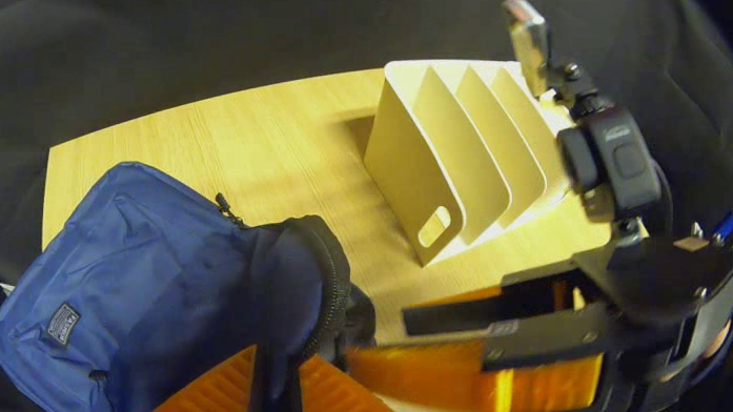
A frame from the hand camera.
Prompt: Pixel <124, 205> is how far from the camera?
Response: 12.0 inches

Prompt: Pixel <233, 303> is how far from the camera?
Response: 12.3 inches

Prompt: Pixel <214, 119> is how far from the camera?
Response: 21.6 inches

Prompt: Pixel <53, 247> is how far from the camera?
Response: 9.8 inches

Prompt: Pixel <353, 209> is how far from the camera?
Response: 20.0 inches

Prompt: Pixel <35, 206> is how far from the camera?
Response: 16.7 inches

